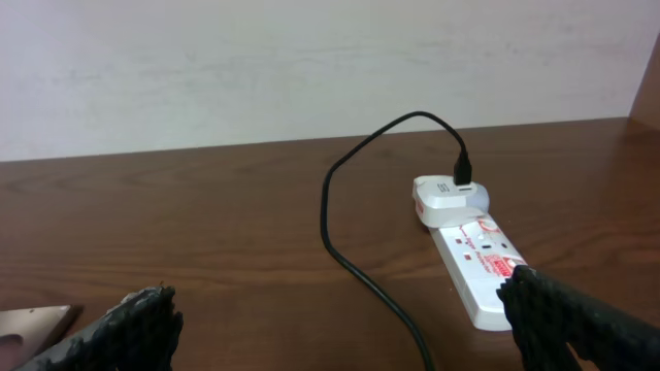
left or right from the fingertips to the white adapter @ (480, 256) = right
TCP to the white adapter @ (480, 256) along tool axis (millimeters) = 176
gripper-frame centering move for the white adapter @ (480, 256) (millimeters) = right: 138 / down: 114
